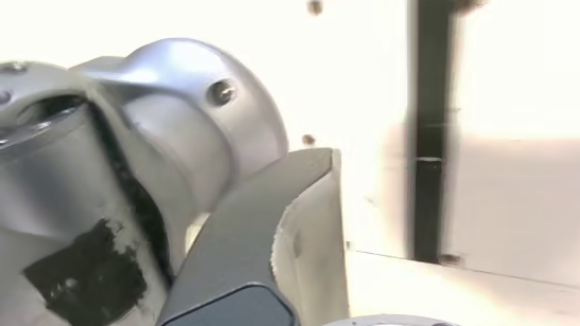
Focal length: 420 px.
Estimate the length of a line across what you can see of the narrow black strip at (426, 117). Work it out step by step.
Real span ~ 1.7 cm
Edge pixels: (410, 117), (447, 119)
Span in pixels = sqrt((447 - 410)**2 + (119 - 117)**2) = 37 px
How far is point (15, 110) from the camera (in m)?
0.12
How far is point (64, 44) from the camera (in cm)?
23.7
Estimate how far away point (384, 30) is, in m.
0.18
